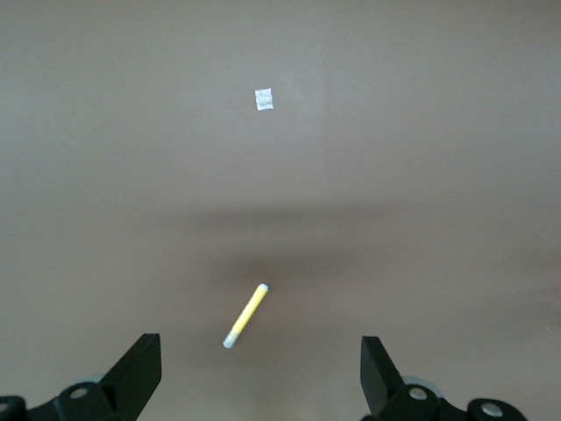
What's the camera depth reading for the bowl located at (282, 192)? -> I don't see the bowl anywhere in the frame.
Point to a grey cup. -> This photo doesn't show any grey cup.
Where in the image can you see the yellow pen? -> (245, 315)
